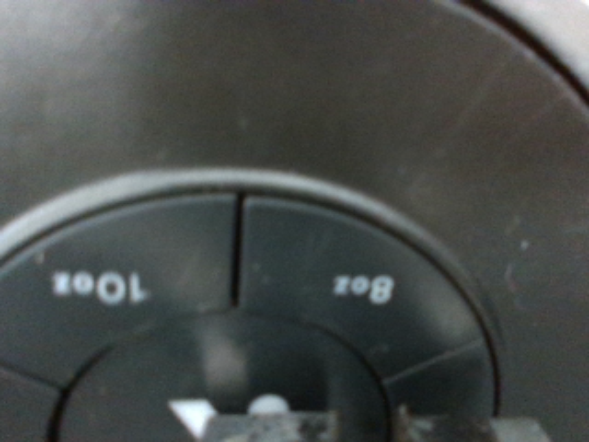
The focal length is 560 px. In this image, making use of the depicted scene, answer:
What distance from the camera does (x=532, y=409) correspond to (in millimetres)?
72

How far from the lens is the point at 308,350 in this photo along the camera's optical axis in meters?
0.062

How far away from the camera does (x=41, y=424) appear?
6.2 cm

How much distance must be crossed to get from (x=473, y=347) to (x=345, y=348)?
1.5 cm

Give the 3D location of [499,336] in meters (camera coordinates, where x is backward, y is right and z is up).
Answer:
(-0.065, 0.023, -0.013)

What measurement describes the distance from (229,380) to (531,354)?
36mm

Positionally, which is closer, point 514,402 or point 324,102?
point 324,102

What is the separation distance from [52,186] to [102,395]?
0.025 m

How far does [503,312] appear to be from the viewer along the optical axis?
0.064m

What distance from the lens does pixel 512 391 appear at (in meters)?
0.070

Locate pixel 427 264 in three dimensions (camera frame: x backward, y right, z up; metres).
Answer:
(-0.059, 0.013, -0.005)

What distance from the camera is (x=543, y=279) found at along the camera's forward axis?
2.46 inches

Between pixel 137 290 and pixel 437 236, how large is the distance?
0.100 ft

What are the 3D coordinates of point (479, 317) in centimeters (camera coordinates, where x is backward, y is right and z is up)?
(-6.3, 2.0, -1.1)

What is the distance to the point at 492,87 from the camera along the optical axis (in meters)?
0.051

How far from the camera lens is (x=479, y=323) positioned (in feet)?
0.209

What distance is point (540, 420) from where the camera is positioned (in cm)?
7.3
